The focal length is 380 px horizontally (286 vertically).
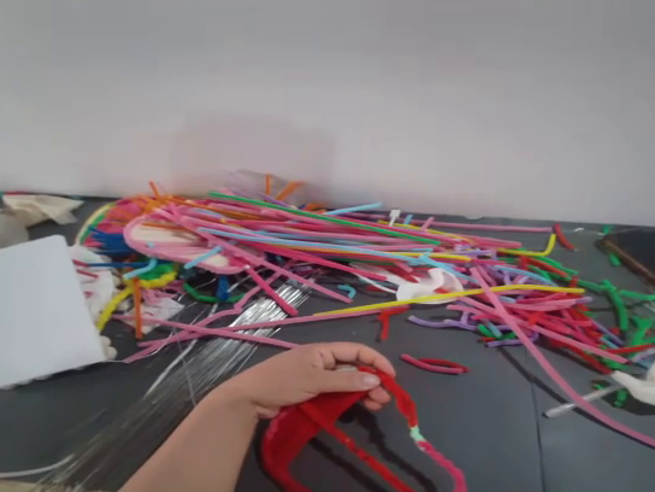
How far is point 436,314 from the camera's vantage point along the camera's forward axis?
0.410 metres

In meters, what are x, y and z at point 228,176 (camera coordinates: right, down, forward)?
(-0.135, -0.119, 0.575)

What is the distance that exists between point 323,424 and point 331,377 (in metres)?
0.057

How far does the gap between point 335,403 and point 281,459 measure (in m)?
0.077

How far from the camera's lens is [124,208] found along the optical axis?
0.586 metres

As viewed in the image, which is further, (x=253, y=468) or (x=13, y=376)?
(x=13, y=376)

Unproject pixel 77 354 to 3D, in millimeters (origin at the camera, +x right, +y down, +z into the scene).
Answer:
(-245, 139, 359)

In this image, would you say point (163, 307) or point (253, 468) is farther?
point (163, 307)

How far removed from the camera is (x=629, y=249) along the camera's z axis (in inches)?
18.86

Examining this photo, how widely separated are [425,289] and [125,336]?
0.344 metres

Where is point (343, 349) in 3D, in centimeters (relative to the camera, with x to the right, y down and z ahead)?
(1.3, 11.6, 31.0)

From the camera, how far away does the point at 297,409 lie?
29.1 centimetres

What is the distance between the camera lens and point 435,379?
0.342m

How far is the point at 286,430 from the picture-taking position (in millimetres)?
284

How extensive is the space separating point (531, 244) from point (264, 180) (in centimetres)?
37.7

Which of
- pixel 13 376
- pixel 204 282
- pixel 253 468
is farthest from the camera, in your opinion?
pixel 204 282

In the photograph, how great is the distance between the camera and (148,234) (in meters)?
0.476

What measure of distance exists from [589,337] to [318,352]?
281 mm

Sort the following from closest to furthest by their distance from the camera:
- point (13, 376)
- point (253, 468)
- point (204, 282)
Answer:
point (253, 468), point (13, 376), point (204, 282)

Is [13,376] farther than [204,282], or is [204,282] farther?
[204,282]

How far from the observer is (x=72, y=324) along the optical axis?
370mm

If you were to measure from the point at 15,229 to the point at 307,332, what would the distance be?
1.528ft

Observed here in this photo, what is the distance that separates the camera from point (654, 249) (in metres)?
0.473
